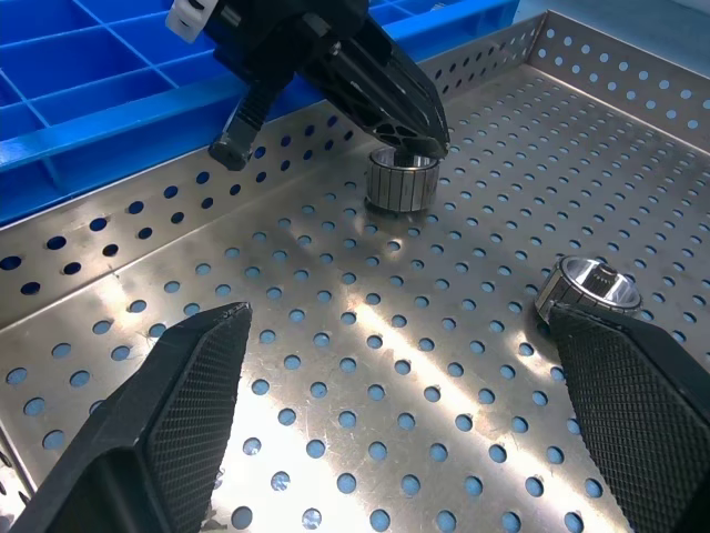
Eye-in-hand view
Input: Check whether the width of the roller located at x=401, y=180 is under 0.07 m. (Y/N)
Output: Y
